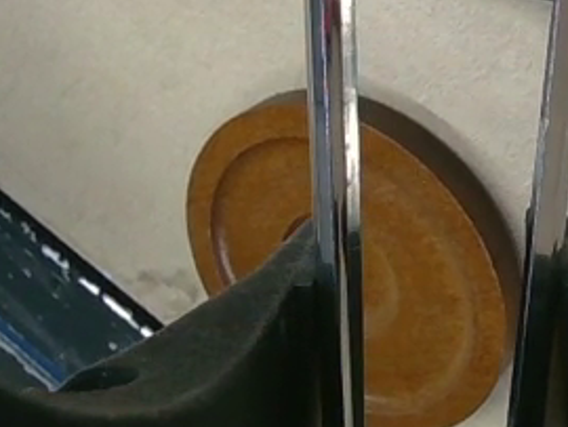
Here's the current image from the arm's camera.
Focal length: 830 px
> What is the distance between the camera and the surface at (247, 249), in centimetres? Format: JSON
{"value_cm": 26.4}
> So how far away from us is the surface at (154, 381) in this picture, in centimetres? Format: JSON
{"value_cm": 7.5}
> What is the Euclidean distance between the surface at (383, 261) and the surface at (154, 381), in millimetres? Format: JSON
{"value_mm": 165}
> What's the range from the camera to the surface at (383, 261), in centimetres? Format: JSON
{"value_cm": 23.6}
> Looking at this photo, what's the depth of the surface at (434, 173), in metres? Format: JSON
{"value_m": 0.206}
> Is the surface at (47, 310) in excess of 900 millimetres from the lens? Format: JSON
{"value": false}
